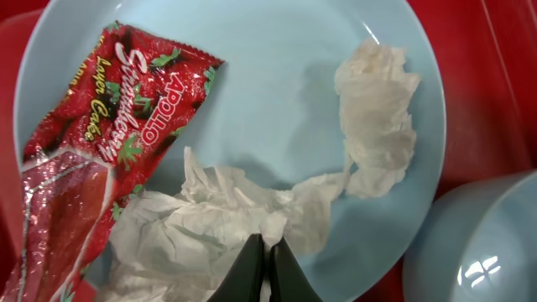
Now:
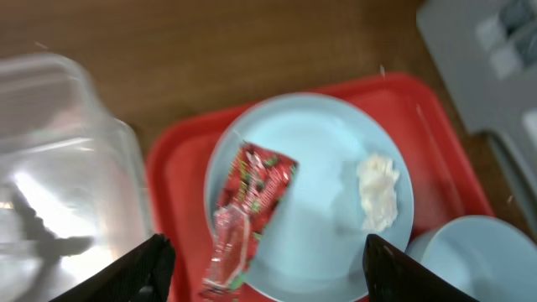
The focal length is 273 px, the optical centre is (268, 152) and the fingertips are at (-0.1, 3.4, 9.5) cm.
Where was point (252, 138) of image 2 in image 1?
[129, 15]
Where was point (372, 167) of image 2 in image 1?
[363, 68]
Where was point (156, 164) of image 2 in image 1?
out of view
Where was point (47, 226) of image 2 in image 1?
out of view
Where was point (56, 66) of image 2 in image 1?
out of view
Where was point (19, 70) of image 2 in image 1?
out of view
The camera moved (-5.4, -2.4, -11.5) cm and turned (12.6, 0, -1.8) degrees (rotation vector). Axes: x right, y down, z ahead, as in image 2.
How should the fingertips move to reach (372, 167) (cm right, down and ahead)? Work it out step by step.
Same point in image 1: (363, 68)
Lens distortion: small
With the camera's turn undone = (363, 68) rotated by (-12.6, 0, 1.8) degrees = (361, 133)
Shift in y = 133 - 167 = -34 px
Pixels from centre = 133 - 152 = -19 px
Depth = (focal length × move down - pixels from centre × move ahead) / shift = (273 × (-2.4) - (-19) × (-11.5)) / (-34) = (-655.2 - 218.5) / (-34) = -873.7 / (-34) = 25.7 cm
Right of the camera = (x - centre x) × depth / focal length = (372 - 268) × 25.7 / 273 = 9.8 cm
Down from the camera = (y - centre y) × depth / focal length = (167 - 152) × 25.7 / 273 = 1.4 cm
From the fingertips = (right, down, depth) - fingertips = (9.8, 1.4, 25.7) - (-0.1, 3.4, 9.5) = (9.9, -2.0, 16.2) cm
Between the fingers? no
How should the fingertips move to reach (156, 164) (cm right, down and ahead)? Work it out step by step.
Same point in image 1: out of view, so can't triangulate
Depth ≈ 23.6 cm
Right of the camera = (x - centre x) × depth / focal length = (156 - 268) × 23.6 / 273 = -9.7 cm
Down from the camera = (y - centre y) × depth / focal length = (164 - 152) × 23.6 / 273 = 1.0 cm
From the fingertips = (right, down, depth) - fingertips = (-9.7, 1.0, 23.6) - (-0.1, 3.4, 9.5) = (-9.6, -2.4, 14.1) cm
Between the fingers? no
